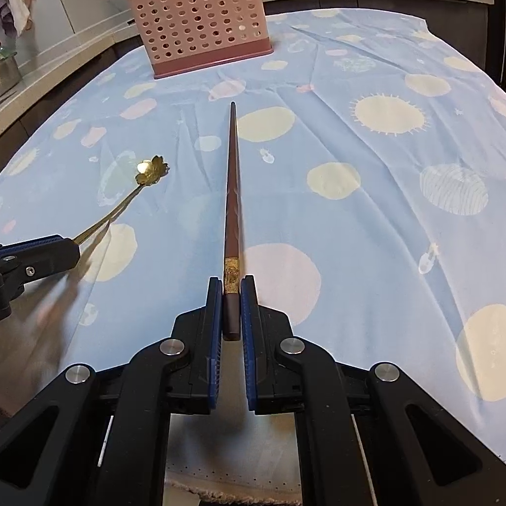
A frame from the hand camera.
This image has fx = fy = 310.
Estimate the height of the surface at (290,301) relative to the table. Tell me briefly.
Its height is 0.0 inches.
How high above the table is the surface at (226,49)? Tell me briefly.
Its height is 0.7 inches.
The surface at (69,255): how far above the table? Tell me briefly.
It's 0.7 inches up.
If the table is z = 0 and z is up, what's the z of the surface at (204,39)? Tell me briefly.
Its height is 1.5 inches.
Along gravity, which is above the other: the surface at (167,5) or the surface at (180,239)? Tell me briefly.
The surface at (167,5) is higher.
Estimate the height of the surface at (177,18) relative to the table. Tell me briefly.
It's 3.2 inches up.
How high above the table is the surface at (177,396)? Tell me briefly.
It's 2.3 inches up.
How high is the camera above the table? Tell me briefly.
It's 5.0 inches up.
